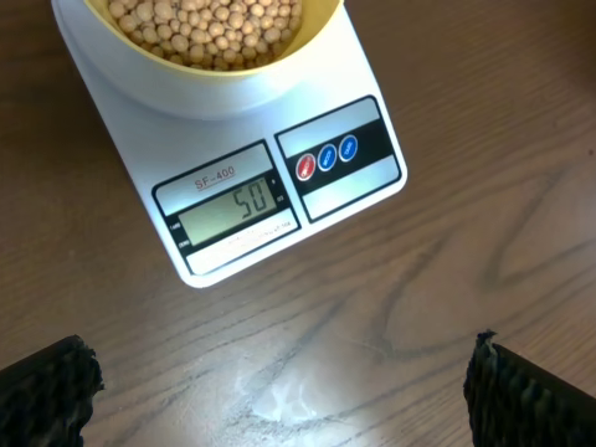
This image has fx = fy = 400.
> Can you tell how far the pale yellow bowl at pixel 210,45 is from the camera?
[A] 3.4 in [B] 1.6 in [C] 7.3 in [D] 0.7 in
C
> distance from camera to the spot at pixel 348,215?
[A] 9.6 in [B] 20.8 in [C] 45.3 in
A
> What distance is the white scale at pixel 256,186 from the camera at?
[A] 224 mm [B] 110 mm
A
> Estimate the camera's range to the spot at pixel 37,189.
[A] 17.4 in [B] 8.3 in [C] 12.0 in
B
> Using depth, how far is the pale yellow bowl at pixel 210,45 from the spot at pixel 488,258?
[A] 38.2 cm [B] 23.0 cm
B
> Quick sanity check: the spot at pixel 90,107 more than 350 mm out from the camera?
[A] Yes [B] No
B
